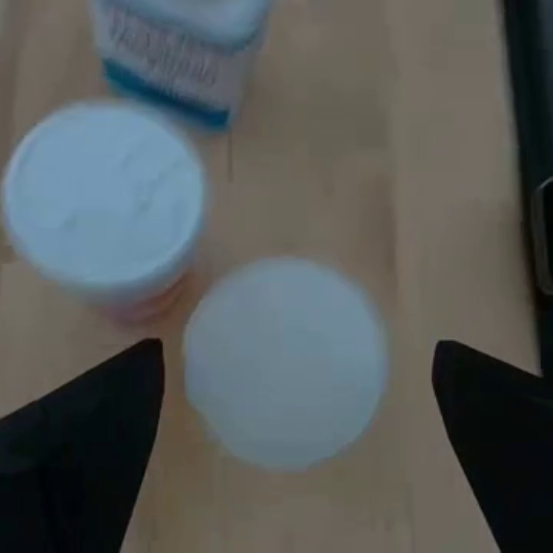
How far and in which direction is the bottle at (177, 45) from the gripper's fingertips? Give it as x, y, z in cm using camera axes x right, y down, z forward.
(-3.3, -8.3, 2.5)
